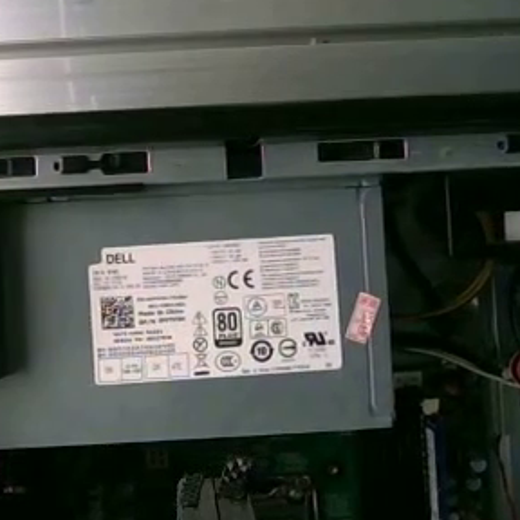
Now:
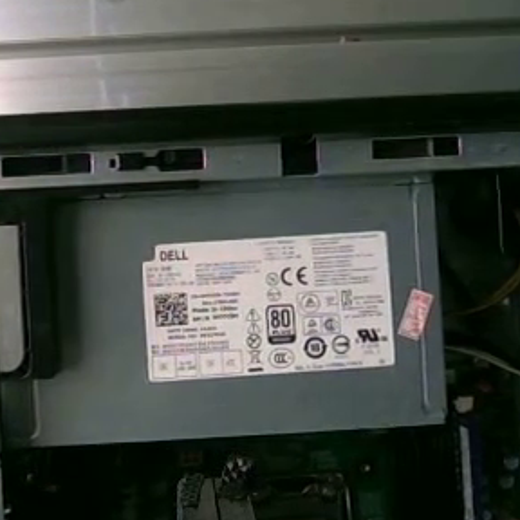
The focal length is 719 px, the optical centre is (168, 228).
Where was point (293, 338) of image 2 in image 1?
[240, 342]
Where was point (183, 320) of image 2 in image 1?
[129, 323]
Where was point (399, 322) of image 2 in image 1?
[347, 325]
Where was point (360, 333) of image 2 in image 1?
[307, 336]
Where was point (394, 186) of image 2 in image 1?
[342, 189]
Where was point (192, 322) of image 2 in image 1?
[138, 325]
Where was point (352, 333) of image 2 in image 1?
[299, 336]
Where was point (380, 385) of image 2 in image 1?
[326, 389]
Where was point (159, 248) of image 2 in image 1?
[106, 251]
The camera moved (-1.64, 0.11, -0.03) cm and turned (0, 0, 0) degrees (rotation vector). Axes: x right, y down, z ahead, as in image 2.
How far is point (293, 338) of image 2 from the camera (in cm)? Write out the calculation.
In image 1: (240, 342)
Lens distortion: small
Corrected for the turn = (240, 342) rotated by (0, 0, 0) degrees = (240, 342)
Disparity in x = 240 - 293 = -53 px
Pixels from centre = 240 - 168 = 72 px
Depth = (focal length * move right - pixels from centre * move ahead) / disparity = (719 * (-1.64) - 72 * (-0.03)) / (-53) = (-1179.16 - (-2.16)) / (-53) = -1177 / (-53) = 22.2 cm
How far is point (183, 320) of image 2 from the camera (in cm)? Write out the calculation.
In image 1: (129, 323)
Lens distortion: small
Corrected for the turn = (129, 323) rotated by (0, 0, 0) degrees = (129, 323)
Disparity in x = 129 - 183 = -54 px
Pixels from centre = 129 - 168 = -39 px
Depth = (focal length * move right - pixels from centre * move ahead) / disparity = (719 * (-1.64) - (-39) * (-0.03)) / (-54) = (-1179.16 - 1.17) / (-54) = -1180.33 / (-54) = 21.9 cm
